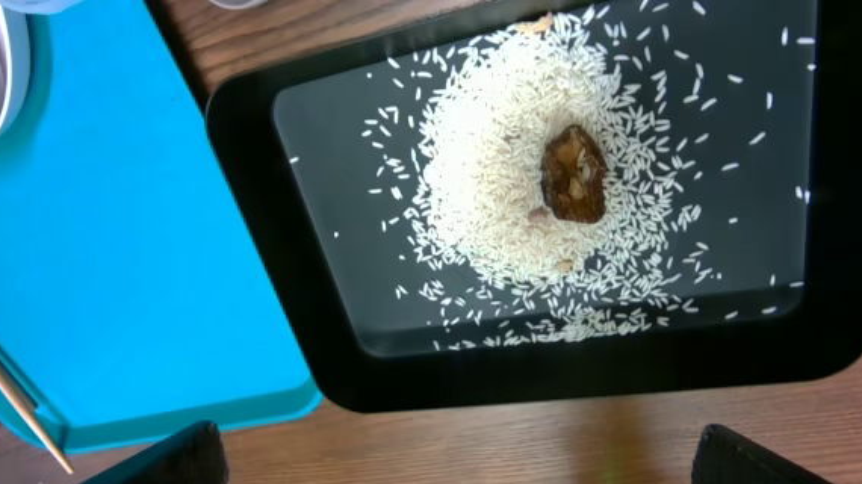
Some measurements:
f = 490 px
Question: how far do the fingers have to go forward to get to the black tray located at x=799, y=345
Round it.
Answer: 13 cm

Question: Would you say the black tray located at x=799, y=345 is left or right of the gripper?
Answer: Right

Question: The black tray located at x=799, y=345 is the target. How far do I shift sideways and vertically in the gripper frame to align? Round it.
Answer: Right: 17 cm / down: 6 cm

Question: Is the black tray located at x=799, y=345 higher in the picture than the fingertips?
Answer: Yes

